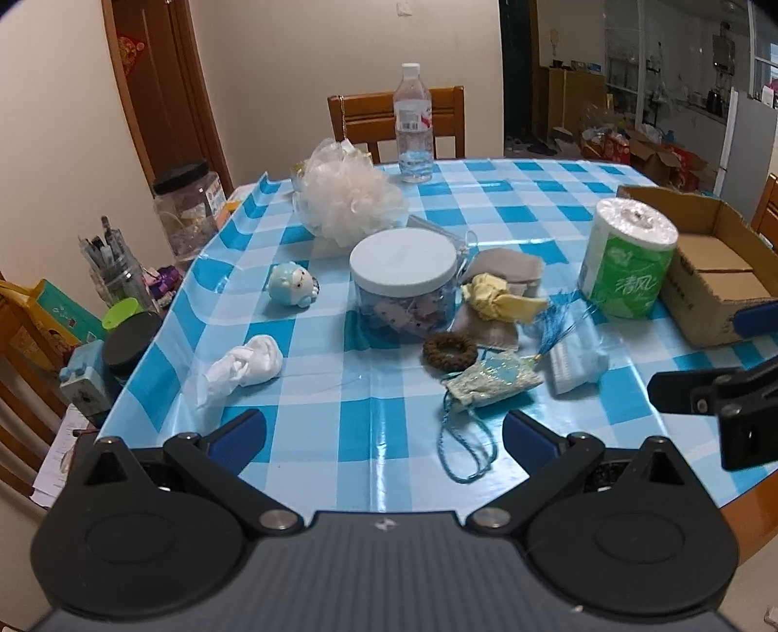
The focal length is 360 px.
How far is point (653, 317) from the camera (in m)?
0.327
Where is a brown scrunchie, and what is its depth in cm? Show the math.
Position in the image: (450, 350)
Edges: (422, 352), (477, 352)
Size in the image = 477 - 422 = 55 px
True size ≈ 4.8 cm
Distance = focal length * true size / size in the image = 360 * 4.8 / 55 = 31.4 cm
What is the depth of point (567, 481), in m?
0.069
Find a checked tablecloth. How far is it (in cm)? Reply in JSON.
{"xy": [370, 418], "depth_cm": 28.5}
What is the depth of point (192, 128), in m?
1.704
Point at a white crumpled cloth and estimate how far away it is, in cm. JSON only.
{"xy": [246, 365], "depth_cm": 30.6}
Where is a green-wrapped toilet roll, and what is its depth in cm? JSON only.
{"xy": [627, 258], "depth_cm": 28.8}
